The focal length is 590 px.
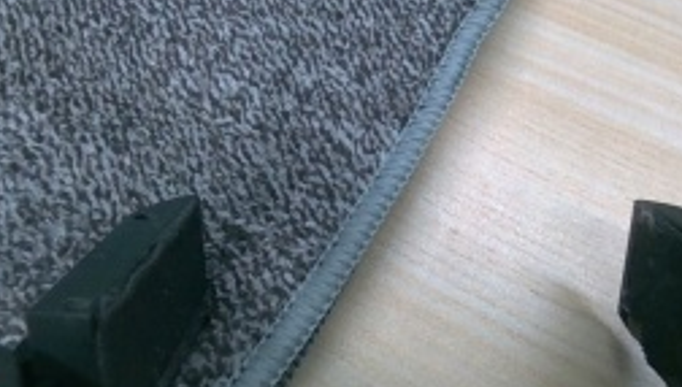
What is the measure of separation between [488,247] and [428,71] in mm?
36

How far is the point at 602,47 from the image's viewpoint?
0.136m

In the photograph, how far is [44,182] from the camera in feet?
0.323

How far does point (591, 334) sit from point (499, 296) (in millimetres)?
18

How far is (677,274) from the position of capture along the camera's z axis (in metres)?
0.076

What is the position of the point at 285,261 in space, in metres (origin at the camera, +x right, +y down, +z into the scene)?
(-0.009, 0.011, 0.093)

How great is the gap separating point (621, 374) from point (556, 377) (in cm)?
1.2

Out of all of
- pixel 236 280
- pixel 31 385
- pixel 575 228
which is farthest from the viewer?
pixel 575 228

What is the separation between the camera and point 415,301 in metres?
0.108

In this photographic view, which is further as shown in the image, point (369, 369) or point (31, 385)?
point (369, 369)

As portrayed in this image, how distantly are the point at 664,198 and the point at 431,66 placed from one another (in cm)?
5.5

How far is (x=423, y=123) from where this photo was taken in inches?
4.20

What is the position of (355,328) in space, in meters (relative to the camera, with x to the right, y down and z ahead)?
(0.003, 0.024, 0.106)

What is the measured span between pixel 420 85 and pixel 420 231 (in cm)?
2.8

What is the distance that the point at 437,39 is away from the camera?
0.387 ft

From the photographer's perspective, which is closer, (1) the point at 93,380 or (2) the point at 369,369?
(1) the point at 93,380

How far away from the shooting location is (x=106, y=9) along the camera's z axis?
121mm

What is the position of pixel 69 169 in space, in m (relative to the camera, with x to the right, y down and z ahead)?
(-0.045, -0.004, 0.100)

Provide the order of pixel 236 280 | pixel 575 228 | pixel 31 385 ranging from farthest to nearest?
1. pixel 575 228
2. pixel 236 280
3. pixel 31 385

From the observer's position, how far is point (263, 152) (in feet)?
0.334

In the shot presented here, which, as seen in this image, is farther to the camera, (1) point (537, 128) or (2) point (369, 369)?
(1) point (537, 128)

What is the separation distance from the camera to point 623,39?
137 millimetres

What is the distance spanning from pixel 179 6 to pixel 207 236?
0.177 ft
